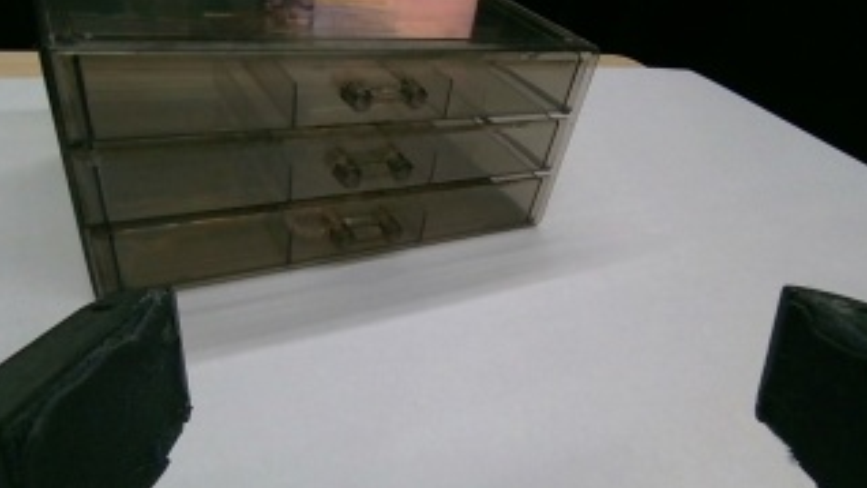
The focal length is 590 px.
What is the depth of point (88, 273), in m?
0.253
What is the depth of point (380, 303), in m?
0.263
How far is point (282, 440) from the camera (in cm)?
20.0
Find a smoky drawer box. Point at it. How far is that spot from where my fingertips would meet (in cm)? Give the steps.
Where the fingertips would meet: at (487, 334), depth ≈ 11.2 cm
Smoky drawer box: at (309, 151), depth ≈ 24.5 cm
Forward = object depth - fingertip depth = 24.5 - 11.2 = 13.3 cm
Right of the fingertips ≈ -6.1 cm
Down from the fingertips ≈ -6.8 cm
Straight-line distance = √(forward² + right² + down²) = √(13.3² + (-6.1)² + (-6.8)²) = 16.1 cm
